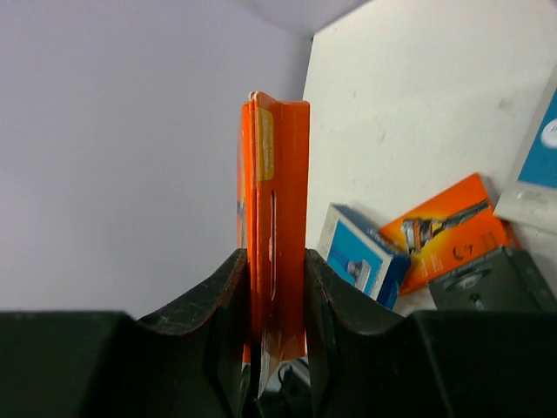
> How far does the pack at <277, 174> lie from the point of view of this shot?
Depth: 12.3 cm.
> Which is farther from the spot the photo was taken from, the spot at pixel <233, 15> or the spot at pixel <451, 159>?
That would be the spot at pixel <233, 15>.
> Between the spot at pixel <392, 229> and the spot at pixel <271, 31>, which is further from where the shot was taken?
The spot at pixel <271, 31> is the farther one.
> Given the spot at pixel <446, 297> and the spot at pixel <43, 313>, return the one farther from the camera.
The spot at pixel <446, 297> is more distant.
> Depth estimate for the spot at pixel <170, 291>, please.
I'd estimate 76.5 cm.
